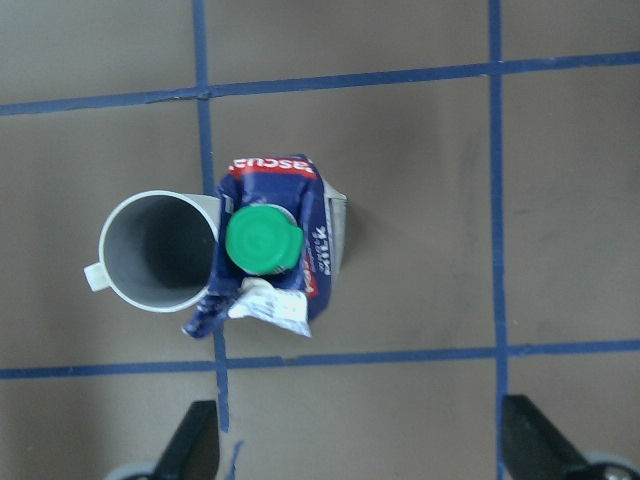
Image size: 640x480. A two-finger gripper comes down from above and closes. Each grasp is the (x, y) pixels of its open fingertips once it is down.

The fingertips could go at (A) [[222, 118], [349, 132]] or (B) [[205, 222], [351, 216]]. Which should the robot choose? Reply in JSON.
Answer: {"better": "B", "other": "misses"}

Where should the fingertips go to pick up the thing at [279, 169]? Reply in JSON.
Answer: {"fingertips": [[204, 242], [346, 241]]}

